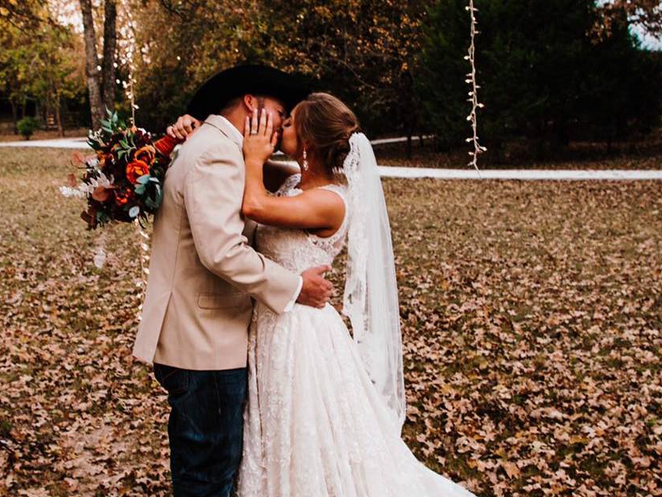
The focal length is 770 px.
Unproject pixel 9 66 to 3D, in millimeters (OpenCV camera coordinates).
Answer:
(-21338, -12054, 50825)

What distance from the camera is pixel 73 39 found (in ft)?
110

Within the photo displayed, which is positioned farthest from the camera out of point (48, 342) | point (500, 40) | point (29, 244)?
point (500, 40)

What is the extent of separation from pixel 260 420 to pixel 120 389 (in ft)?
12.7

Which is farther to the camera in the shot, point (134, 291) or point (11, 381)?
point (134, 291)

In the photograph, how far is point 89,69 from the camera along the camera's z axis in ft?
58.2

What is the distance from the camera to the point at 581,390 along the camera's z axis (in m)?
6.66

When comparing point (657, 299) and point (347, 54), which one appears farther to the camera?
point (347, 54)

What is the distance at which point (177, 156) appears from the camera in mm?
3210

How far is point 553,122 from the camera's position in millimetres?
27504

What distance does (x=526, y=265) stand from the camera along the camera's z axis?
38.0 feet

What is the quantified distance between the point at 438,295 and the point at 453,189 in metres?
11.7

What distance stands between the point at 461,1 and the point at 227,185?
23.1 m

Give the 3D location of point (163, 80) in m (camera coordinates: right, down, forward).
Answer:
(-7.66, -7.70, 35.13)

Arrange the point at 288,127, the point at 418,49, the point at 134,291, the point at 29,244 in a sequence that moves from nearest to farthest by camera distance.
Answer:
the point at 288,127 → the point at 134,291 → the point at 29,244 → the point at 418,49

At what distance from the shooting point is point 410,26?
90.5 ft

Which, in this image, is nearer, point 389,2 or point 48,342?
point 48,342

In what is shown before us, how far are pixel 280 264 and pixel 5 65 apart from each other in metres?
55.3

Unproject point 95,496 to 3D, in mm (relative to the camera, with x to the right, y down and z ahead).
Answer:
(-1502, 1583, 4902)

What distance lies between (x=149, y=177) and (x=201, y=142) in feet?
0.80

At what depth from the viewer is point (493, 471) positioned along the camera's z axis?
522 centimetres

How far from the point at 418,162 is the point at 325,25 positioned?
6091 mm

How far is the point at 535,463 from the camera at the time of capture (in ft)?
17.4
